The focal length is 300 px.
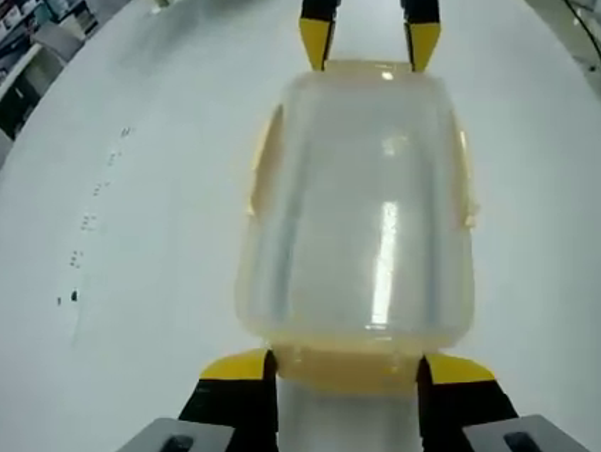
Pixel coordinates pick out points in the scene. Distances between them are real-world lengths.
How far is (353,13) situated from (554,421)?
1.674 ft

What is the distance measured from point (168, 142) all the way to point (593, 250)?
16.58 inches

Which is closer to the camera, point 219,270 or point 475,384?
point 475,384

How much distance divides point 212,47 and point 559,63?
1.613 feet

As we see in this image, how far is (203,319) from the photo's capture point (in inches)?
8.21

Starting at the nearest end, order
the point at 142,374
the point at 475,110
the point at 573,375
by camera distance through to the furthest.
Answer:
the point at 573,375
the point at 142,374
the point at 475,110

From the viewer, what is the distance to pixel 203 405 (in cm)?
7.2

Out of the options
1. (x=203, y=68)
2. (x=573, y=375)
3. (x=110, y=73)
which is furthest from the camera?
(x=110, y=73)

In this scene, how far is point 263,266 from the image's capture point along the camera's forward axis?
186 millimetres

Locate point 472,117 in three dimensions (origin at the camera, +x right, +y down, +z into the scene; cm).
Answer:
(15.7, -10.1, 23.3)

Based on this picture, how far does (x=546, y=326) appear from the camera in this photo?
150mm

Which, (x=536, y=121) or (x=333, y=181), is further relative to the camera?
(x=536, y=121)

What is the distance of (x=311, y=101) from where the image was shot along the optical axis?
22.0 cm

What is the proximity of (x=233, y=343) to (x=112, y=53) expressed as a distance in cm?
66.8

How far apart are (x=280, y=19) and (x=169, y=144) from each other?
0.254m

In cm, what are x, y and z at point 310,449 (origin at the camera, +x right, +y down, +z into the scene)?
(0.0, 14.5, 15.6)

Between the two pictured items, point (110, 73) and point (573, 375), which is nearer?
point (573, 375)

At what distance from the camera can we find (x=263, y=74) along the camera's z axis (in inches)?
12.26

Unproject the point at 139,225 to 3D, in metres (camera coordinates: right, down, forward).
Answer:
(-0.154, 0.001, 0.259)

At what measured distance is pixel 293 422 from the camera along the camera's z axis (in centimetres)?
16.6

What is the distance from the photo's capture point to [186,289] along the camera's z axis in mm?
222

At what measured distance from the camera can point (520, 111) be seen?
224 mm

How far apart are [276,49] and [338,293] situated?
31.3 centimetres
